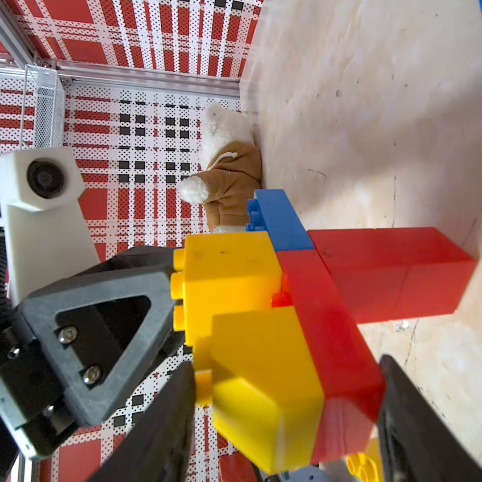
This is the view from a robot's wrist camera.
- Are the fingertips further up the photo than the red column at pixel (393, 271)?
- No
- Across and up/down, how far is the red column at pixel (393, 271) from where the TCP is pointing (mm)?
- Right by 51 millimetres and up by 4 millimetres
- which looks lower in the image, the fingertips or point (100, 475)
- Point (100, 475)
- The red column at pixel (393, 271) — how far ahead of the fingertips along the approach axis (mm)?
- 47 millimetres
